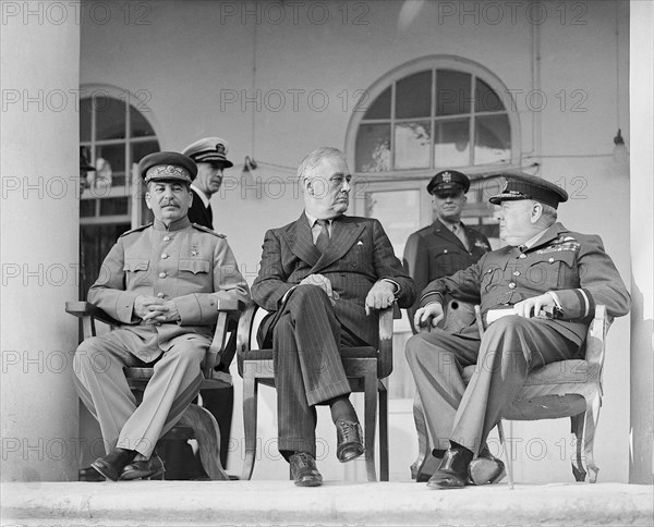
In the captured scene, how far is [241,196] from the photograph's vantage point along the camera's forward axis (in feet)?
29.5

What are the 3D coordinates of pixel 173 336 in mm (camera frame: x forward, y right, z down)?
(6062, -687, 330)

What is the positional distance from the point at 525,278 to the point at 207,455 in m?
1.63

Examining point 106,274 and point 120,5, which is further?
point 120,5

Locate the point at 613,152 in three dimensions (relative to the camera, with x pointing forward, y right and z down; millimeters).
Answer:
(8445, 1789, -692)

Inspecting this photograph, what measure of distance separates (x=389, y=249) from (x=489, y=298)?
595 millimetres

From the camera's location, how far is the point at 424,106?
29.3 ft

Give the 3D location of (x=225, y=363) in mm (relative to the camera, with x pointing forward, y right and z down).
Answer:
(6316, -477, 466)

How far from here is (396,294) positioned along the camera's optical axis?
5848 mm

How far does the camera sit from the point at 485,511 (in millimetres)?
4691

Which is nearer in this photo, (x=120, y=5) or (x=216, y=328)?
(x=216, y=328)

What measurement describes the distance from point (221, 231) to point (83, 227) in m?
1.11

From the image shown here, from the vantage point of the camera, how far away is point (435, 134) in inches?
352

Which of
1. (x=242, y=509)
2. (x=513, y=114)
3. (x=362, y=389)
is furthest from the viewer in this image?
(x=513, y=114)

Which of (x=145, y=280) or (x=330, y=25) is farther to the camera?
(x=330, y=25)

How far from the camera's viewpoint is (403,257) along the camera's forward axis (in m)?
7.88

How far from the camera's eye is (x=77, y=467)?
6316 mm

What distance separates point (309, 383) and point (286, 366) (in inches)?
5.0

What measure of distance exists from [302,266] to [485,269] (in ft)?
2.70

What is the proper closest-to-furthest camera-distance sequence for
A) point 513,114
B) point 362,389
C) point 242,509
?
point 242,509, point 362,389, point 513,114

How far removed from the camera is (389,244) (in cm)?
621

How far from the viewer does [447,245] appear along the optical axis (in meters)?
7.48

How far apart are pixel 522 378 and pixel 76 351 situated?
6.51 feet
